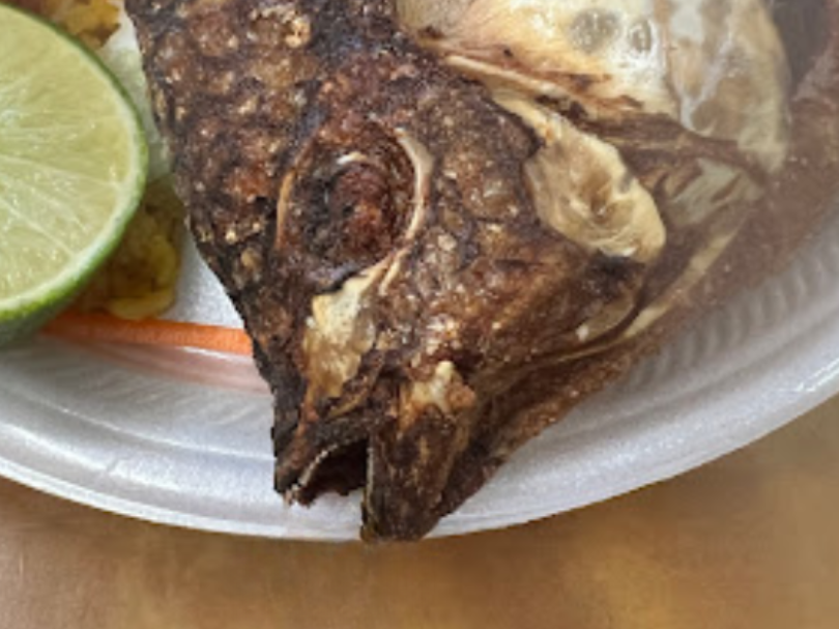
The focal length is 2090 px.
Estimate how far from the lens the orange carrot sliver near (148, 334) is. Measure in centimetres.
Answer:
28.7cm.
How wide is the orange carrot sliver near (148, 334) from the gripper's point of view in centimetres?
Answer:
0.3cm.
